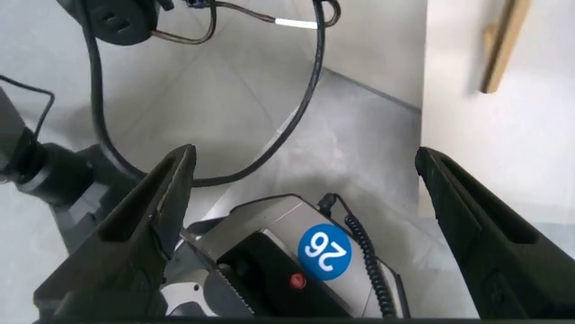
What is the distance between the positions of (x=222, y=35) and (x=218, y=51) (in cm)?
3.6

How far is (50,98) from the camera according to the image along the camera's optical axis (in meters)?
0.509

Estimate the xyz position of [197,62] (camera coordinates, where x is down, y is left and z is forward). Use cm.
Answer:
(-21.9, 19.6, 64.8)

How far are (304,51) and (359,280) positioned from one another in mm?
623

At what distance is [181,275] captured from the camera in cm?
37.0

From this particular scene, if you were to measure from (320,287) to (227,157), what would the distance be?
0.491m

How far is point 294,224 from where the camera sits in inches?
22.34

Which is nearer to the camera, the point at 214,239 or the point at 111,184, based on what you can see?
the point at 111,184

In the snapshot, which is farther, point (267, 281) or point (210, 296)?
point (267, 281)

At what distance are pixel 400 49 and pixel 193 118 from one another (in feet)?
1.592

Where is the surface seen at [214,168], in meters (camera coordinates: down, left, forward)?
(0.022, 0.209, 0.855)

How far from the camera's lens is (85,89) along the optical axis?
0.536 meters

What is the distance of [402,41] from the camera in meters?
0.536

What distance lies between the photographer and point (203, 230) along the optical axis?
640 mm

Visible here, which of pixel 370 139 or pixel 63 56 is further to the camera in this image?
pixel 370 139

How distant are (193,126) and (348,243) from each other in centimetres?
46.4

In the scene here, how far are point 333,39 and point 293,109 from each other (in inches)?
11.39

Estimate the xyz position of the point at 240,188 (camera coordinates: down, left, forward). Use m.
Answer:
(0.088, 0.147, 0.951)

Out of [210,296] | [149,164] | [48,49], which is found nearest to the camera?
[210,296]

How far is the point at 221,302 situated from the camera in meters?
0.344

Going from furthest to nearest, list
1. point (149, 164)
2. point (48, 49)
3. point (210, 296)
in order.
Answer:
point (149, 164)
point (48, 49)
point (210, 296)

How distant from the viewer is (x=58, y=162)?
0.402 meters

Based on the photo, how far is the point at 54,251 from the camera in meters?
0.660
